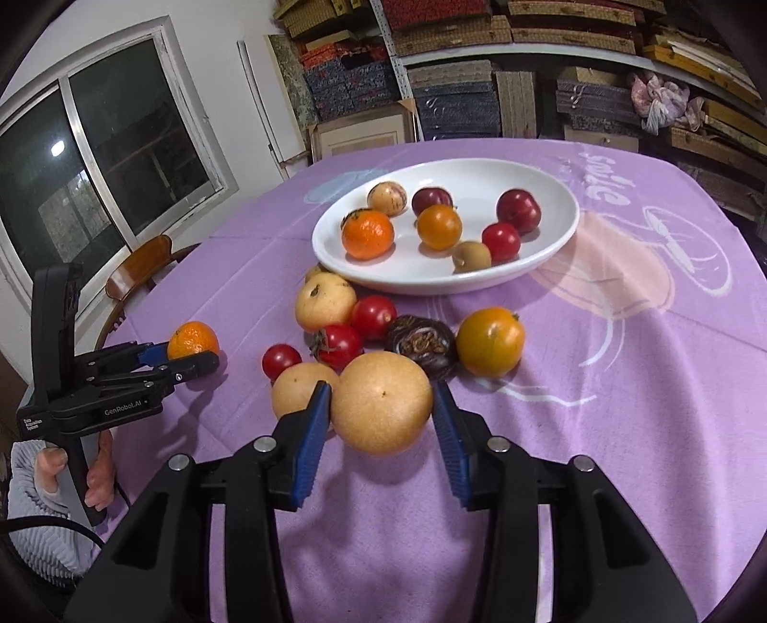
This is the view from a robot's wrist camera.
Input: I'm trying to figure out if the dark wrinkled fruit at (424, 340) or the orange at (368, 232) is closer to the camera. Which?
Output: dark wrinkled fruit
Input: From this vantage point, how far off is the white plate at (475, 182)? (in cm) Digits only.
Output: 32
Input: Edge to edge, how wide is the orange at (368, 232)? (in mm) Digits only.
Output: 45
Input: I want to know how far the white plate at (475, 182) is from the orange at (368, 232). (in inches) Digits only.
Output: 7
